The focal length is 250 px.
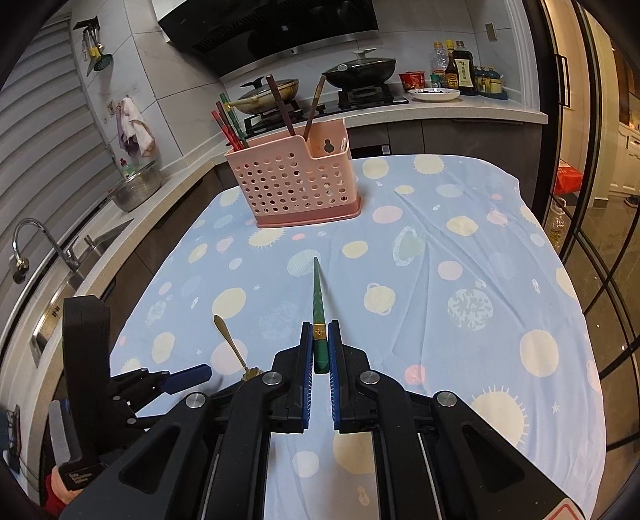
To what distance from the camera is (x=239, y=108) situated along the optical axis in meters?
0.902

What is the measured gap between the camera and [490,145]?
0.651 meters

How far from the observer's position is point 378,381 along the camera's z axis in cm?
7.5

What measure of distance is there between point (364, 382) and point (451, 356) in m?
0.161

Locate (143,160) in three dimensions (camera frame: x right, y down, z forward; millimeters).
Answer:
(-839, -512, 859)

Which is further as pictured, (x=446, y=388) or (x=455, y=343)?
(x=455, y=343)

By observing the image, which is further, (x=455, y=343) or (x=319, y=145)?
(x=319, y=145)

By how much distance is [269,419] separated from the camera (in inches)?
2.50

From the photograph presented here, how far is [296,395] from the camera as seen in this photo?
7.3 centimetres

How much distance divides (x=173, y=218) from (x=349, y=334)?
28.53 inches

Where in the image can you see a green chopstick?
(317, 292)

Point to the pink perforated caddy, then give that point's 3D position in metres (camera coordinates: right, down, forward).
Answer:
[296, 188], at (-0.037, -0.120, 0.356)

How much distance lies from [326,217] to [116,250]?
22.01 inches

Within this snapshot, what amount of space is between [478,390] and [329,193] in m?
0.317

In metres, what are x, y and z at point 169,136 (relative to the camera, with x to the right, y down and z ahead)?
(-0.644, -0.564, 0.796)

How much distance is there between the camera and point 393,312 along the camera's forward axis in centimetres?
24.3

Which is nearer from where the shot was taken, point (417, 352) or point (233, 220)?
point (417, 352)

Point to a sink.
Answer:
(57, 303)

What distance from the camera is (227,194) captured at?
56.4 cm

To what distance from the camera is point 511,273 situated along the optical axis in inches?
8.93
